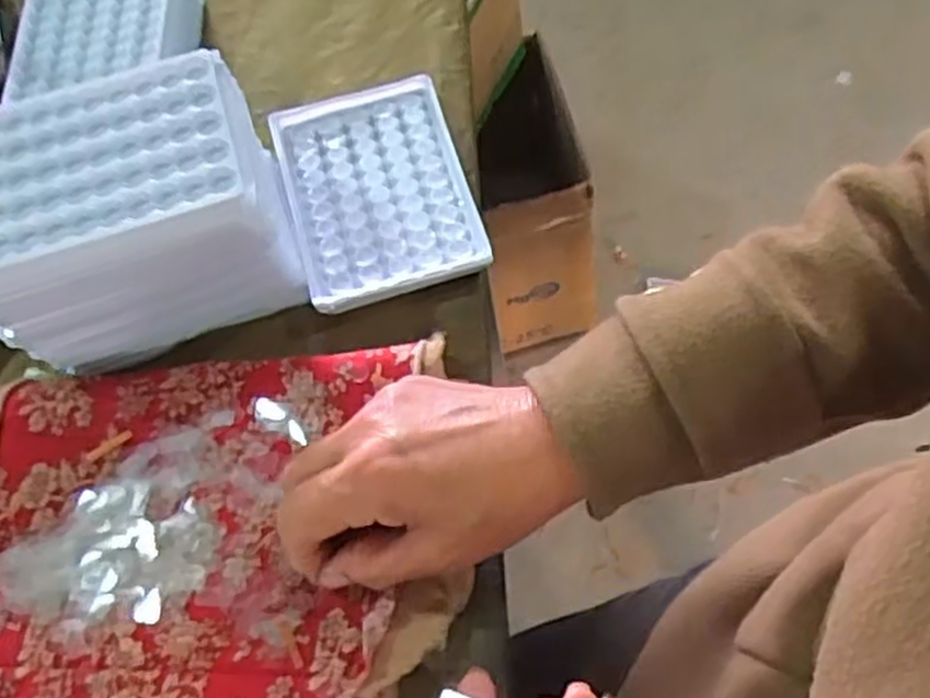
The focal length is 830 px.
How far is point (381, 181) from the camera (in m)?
0.44
